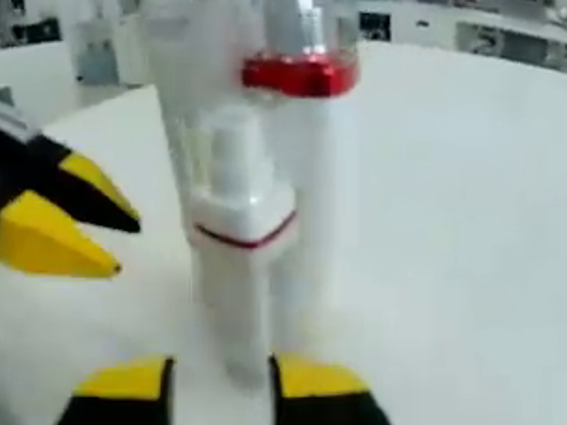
Checking the small bottle located at (x=234, y=233) against pixel (x=84, y=41), the farther from the camera turns out to be pixel (x=84, y=41).
Comparing pixel (x=474, y=129) and the red-banded bottle located at (x=290, y=77), the more distant object is pixel (x=474, y=129).
Pixel (x=68, y=263) sits 0.130 metres from the camera.
Of pixel (x=235, y=49) and pixel (x=532, y=343), the more distant from the viewpoint is pixel (x=532, y=343).
